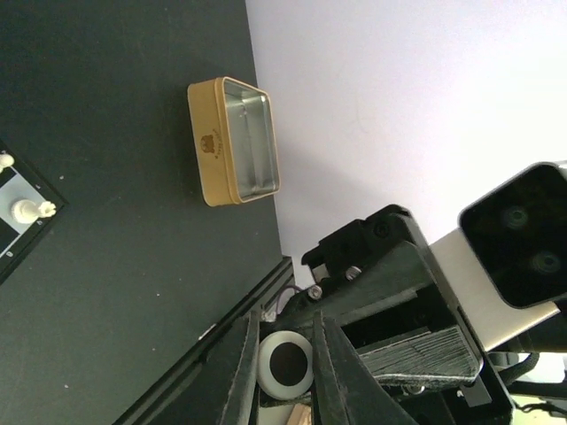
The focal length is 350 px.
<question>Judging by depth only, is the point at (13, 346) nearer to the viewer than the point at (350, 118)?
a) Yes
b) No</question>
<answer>a)</answer>
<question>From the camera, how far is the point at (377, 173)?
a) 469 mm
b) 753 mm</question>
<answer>b)</answer>
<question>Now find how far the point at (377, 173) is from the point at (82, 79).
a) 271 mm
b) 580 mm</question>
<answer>b)</answer>
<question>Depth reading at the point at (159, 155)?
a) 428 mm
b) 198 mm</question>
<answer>a)</answer>
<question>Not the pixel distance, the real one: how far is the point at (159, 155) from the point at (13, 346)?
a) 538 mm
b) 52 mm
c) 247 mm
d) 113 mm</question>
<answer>c)</answer>
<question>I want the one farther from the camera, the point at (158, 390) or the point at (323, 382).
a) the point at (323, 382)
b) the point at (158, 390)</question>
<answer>b)</answer>
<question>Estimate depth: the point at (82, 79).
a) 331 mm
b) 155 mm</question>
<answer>a)</answer>
